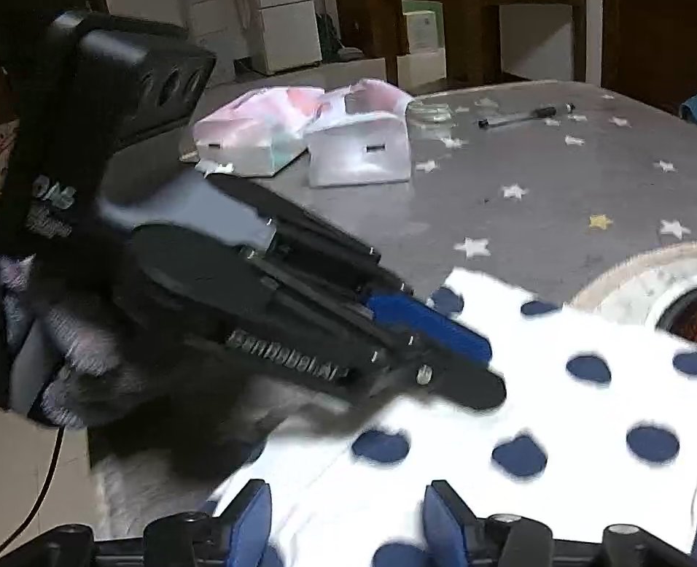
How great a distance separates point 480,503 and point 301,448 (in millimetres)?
63

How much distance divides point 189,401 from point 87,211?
0.415 ft

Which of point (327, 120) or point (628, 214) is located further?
point (327, 120)

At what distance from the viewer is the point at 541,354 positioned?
0.22 metres

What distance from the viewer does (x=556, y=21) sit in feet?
8.22

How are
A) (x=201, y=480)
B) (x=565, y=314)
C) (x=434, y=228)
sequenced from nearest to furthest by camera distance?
(x=201, y=480) < (x=565, y=314) < (x=434, y=228)

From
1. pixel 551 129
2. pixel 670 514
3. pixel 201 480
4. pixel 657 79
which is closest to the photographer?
pixel 670 514

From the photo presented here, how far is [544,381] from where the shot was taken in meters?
0.21

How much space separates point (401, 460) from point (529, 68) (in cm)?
315.8

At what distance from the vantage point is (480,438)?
7.14 inches

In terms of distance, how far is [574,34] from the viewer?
2440 millimetres

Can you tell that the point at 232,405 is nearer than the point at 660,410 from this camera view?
No

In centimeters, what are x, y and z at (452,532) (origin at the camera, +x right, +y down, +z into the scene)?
(2.2, 5.1, 10.2)

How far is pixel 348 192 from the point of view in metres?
0.44

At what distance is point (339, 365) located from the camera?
16.2 cm

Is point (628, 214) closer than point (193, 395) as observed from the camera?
No

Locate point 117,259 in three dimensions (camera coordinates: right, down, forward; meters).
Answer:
(-0.074, -0.009, 0.163)

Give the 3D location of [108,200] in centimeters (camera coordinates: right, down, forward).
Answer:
(-7.6, -2.9, 16.2)

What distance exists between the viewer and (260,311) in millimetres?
156

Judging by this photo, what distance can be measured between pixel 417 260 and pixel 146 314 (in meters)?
0.21

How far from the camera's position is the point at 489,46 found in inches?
117.13

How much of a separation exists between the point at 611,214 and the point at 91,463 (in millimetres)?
377

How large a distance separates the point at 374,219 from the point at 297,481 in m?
0.26
